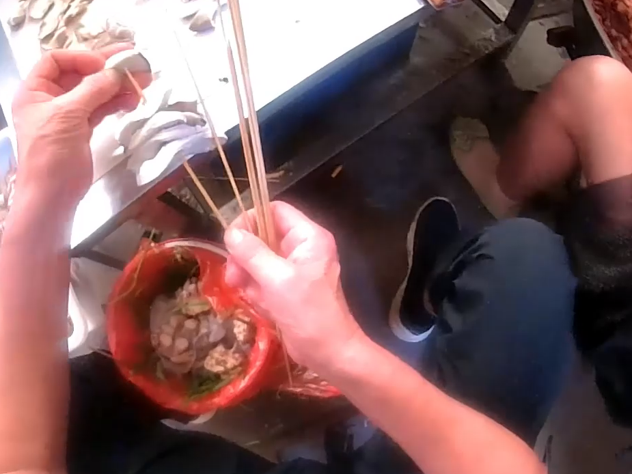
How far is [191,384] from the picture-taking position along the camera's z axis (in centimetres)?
56.8

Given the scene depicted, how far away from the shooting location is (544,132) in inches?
19.19

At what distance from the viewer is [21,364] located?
232mm

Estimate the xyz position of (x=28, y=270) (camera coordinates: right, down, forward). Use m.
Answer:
(-0.194, 0.022, 0.237)

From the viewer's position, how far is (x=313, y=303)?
273 millimetres

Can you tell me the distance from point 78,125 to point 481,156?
734 mm

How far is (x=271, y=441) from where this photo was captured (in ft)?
2.44

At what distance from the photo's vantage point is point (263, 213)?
0.984 ft

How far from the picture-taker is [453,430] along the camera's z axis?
0.28 m

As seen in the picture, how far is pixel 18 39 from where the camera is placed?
0.35 m

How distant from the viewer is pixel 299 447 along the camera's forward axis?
731 millimetres

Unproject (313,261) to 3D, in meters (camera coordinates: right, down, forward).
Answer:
(-0.001, 0.017, 0.290)

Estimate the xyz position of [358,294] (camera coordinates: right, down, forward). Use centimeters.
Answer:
(8.1, 10.7, 78.9)
